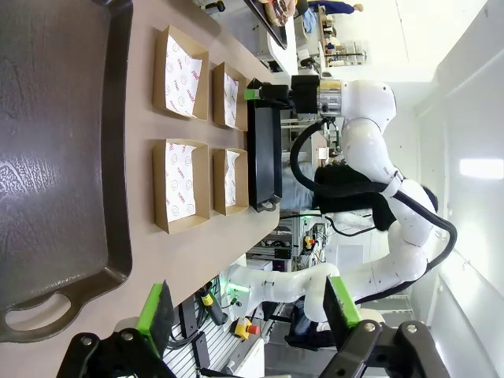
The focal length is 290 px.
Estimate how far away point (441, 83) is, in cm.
294.9
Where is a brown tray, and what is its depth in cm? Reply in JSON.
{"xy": [65, 246], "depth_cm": 26.7}
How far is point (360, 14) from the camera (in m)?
3.946
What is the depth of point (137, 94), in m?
0.379
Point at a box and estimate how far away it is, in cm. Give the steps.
Pixel: (200, 155)
Edges: (180, 139), (183, 230)
Apparent size = sqrt((183 - 180)^2 + (230 - 139)^2) = 91 px
Real size: about 15.4 cm
Depth = focal length * real size / apparent size = 290 * 15.4 / 91 = 49.1 cm
